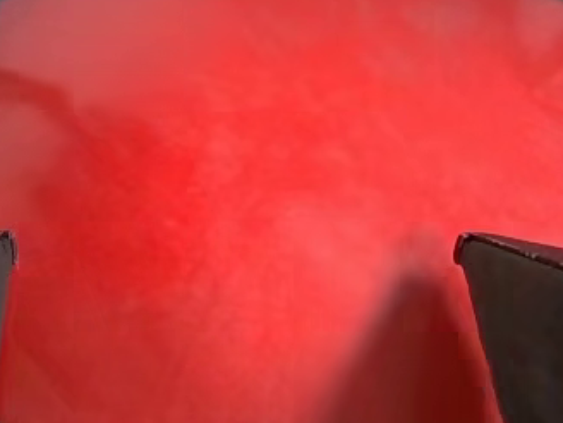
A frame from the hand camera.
Q: what depth is the spot at (368, 74) at
Use cm.
A: around 14.3 centimetres
Q: How much distance separates the camera from the spot at (330, 19)? Use cm.
A: around 15.0 centimetres
Q: Would you say the spot at (383, 91) sits under 9 centimetres away from the camera? (Y/N)
A: N
Q: Roughly how far is the spot at (52, 399) from the spot at (330, 19) in the actual scene? Use cm.
A: around 9.8 centimetres
Q: What's the range from the camera to the spot at (452, 79)? Use cm.
A: around 14.5 centimetres
Q: camera to the spot at (148, 332) distance pls
Use cm.
A: around 10.6 centimetres
Q: What's the range from the camera to the spot at (160, 83)? Use cm.
A: around 13.3 centimetres
Q: Estimate the camera's range to the spot at (52, 399). Use cm.
A: around 9.7 centimetres
